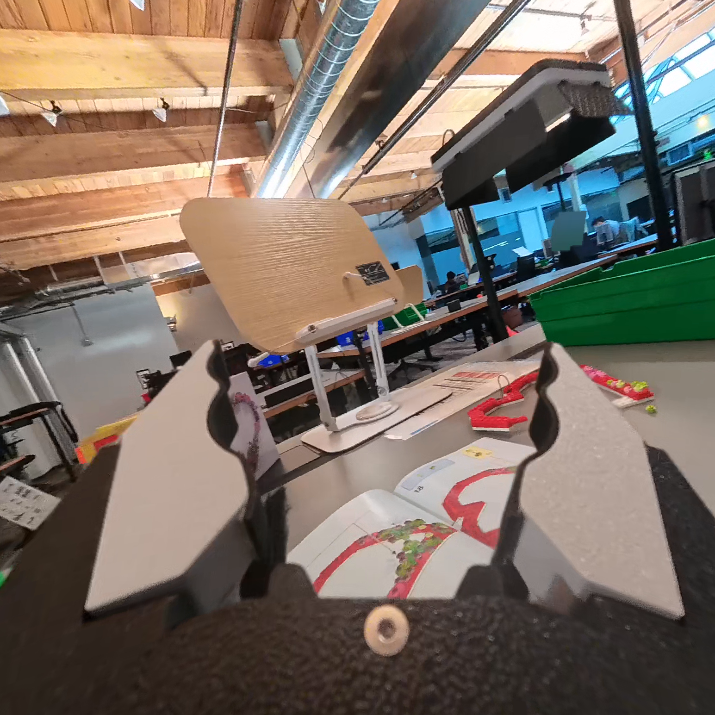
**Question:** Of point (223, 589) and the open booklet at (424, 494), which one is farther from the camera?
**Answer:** The open booklet at (424, 494).

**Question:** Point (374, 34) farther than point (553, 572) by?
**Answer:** 2856 millimetres.

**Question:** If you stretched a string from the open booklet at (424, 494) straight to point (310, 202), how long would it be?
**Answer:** 526 millimetres.

